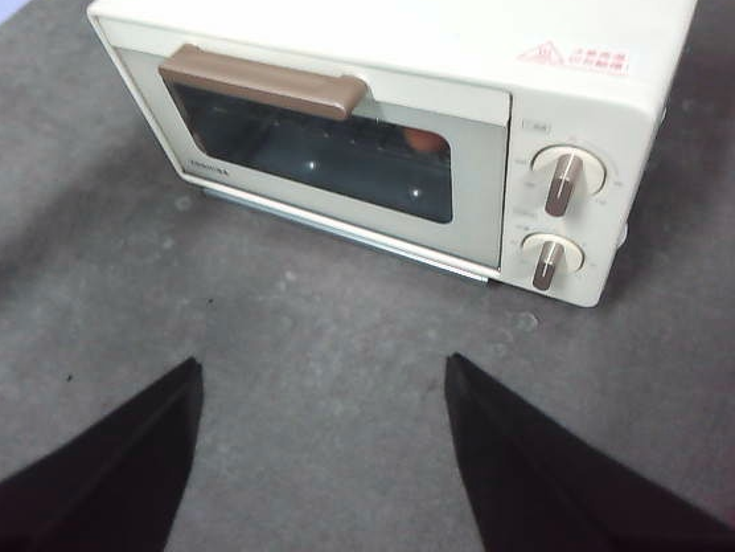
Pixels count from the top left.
How long is a straight line from the fingertips to the cream toaster oven?
A) 3.1 in
B) 9.0 in
C) 6.3 in
D) 4.4 in
=> B
